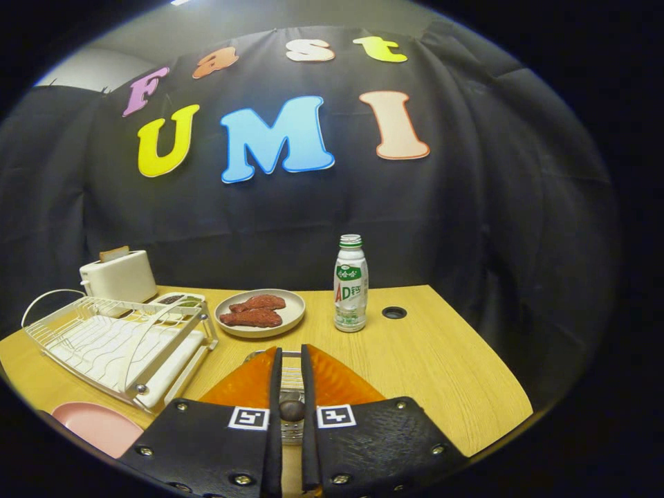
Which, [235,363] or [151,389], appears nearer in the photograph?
[151,389]

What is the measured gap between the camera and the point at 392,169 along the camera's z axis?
1.875 feet

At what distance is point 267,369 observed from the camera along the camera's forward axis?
0.329 ft

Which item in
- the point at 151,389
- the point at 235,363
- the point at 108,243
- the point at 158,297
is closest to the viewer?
the point at 151,389

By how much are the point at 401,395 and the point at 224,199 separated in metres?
0.66

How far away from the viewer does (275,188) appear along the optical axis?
0.58m

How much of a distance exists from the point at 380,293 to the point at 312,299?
0.565ft

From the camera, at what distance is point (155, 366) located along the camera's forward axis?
0.16 meters

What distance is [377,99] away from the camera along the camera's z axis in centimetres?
53.3

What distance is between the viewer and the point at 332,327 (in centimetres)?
39.9

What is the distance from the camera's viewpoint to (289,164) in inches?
22.53

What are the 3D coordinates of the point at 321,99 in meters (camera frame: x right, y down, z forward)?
(-0.005, -0.515, 0.537)

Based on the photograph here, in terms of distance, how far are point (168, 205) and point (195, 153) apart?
21.4cm

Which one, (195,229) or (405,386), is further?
(195,229)

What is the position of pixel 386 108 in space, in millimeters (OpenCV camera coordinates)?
(185, -475, 538)

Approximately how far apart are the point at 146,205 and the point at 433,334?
90.9 cm

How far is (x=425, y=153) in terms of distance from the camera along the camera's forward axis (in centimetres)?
56.1

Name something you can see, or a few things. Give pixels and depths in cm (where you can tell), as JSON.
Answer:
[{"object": "white toaster", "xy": [118, 275], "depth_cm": 37.0}, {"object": "pink plate", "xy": [98, 425]}, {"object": "wooden table", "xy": [440, 373], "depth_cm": 24.1}, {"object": "white drink bottle", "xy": [351, 283], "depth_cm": 35.8}, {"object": "small wire basket", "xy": [292, 379]}, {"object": "white dish rack", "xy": [122, 339], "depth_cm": 25.4}]
